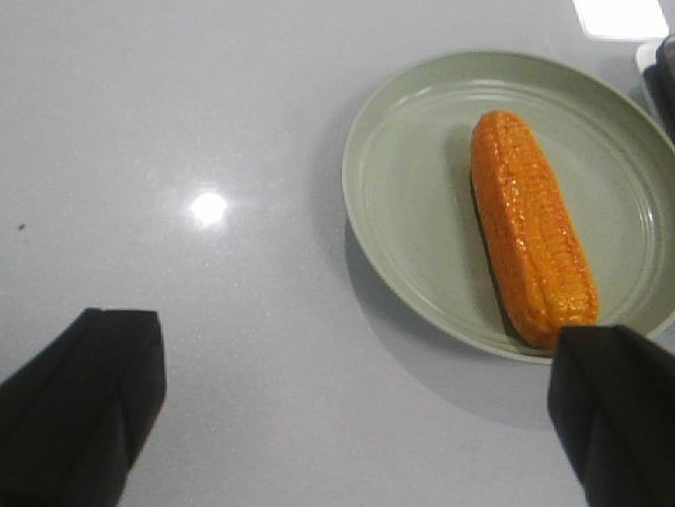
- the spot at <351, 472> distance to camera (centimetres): 29.2
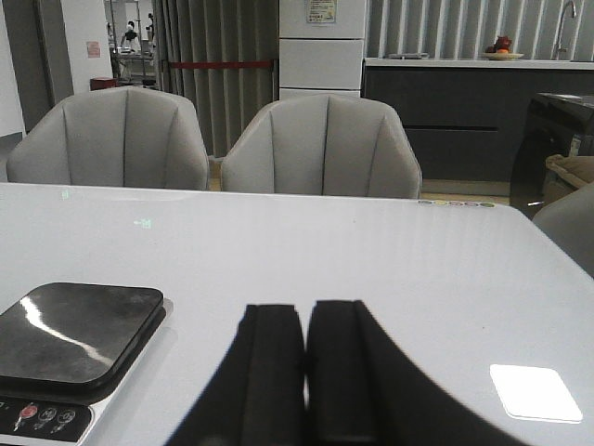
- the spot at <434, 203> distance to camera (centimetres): 84.4
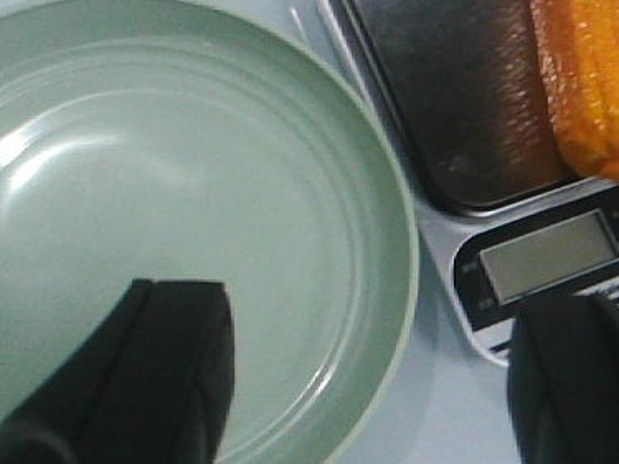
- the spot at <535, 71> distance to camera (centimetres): 30.6
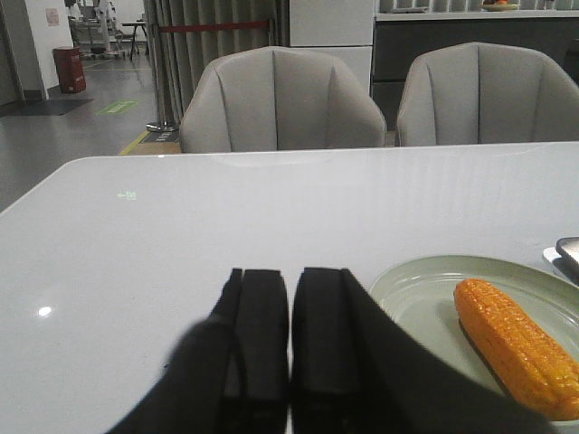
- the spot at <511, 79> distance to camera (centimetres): 112.4
